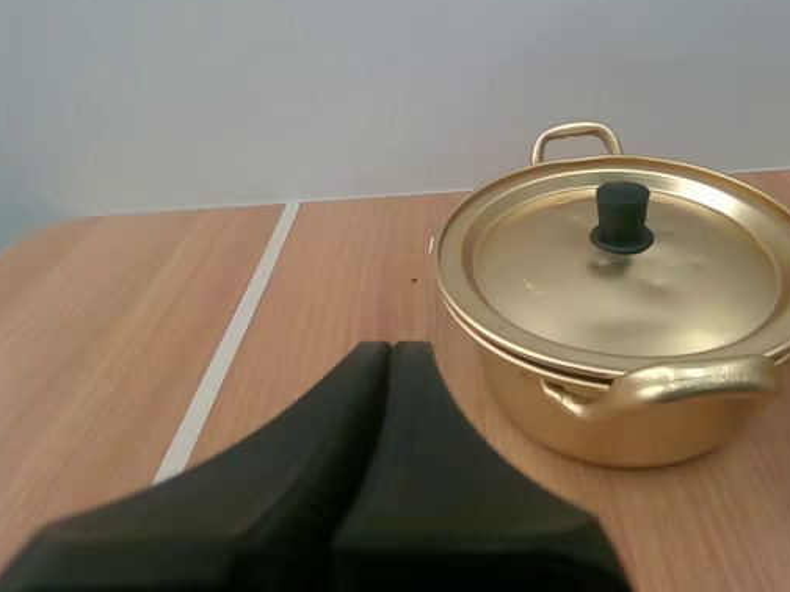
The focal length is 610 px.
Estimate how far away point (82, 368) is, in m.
0.335
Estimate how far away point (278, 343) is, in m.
0.344
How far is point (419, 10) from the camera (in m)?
0.413
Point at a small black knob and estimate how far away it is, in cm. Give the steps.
Pixel: (624, 218)
Opposite edges: (621, 180), (621, 254)
Span in pixels = 254 - 180 = 74 px
Actual span: about 3.3 cm
Depth = focal length * actual span / span in pixels = 610 * 3.3 / 74 = 27.2 cm
